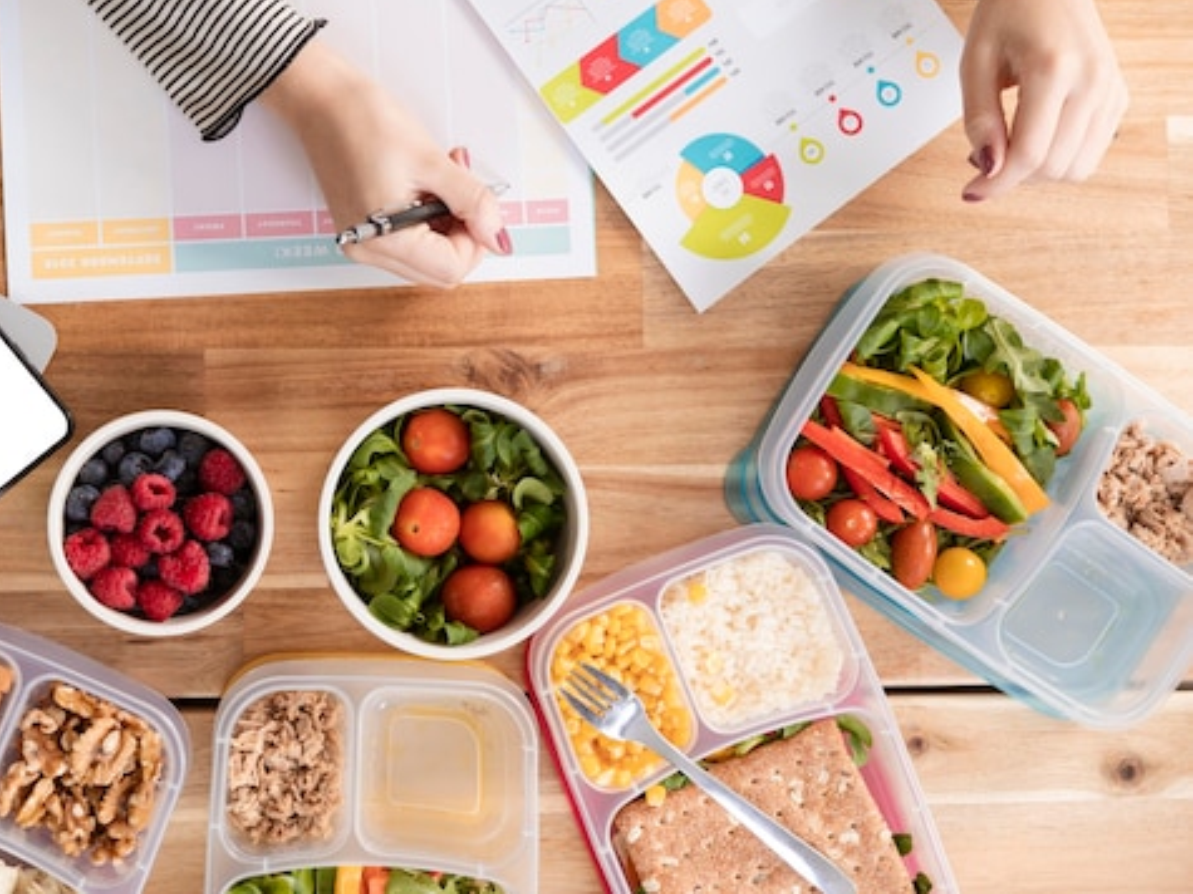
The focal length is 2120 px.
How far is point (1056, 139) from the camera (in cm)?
104.8
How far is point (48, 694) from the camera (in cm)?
105.3
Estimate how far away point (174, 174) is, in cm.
106.5
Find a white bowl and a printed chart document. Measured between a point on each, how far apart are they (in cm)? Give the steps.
White bowl: pixel (563, 548), depth ≈ 105.2 cm
Printed chart document: pixel (259, 182), depth ≈ 106.7 cm
Difference across the image ≈ 23.8 cm
Depth difference = 106.7 − 105.2 = 1.5 cm
Distance = √(difference across the image² + depth difference²) = √(23.8² + 1.5²) = 23.8 cm
